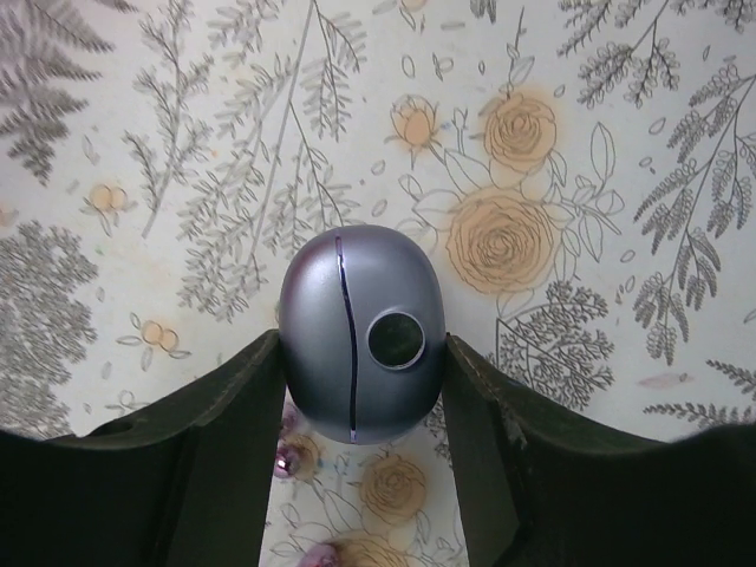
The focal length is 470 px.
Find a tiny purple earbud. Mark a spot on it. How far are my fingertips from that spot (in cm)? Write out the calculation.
Where the fingertips would meet: at (364, 343), depth ≈ 14.9 cm
Tiny purple earbud: at (287, 466), depth ≈ 18.1 cm
Forward = object depth − fingertip depth = 18.1 − 14.9 = 3.2 cm
Right of the fingertips ≈ -3.0 cm
Down from the fingertips ≈ 5.2 cm
Distance = √(forward² + right² + down²) = √(3.2² + (-3.0)² + 5.2²) = 6.8 cm
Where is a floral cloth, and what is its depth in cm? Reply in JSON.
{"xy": [560, 148], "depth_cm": 17.0}
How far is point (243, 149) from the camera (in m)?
0.185
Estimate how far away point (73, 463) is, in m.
0.044
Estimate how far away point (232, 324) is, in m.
0.190
